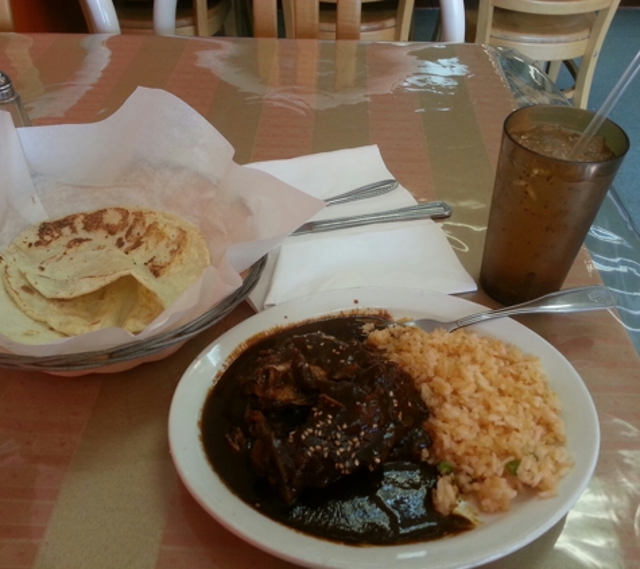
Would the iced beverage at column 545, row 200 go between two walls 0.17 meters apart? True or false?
True

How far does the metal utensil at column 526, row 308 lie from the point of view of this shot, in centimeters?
About 59.2 centimeters

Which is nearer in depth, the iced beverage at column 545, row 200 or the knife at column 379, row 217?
The iced beverage

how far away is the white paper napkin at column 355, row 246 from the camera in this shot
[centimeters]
About 67.9 centimeters

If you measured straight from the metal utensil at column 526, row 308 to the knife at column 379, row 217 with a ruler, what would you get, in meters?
About 0.161 meters

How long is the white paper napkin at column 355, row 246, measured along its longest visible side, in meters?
About 0.191 meters

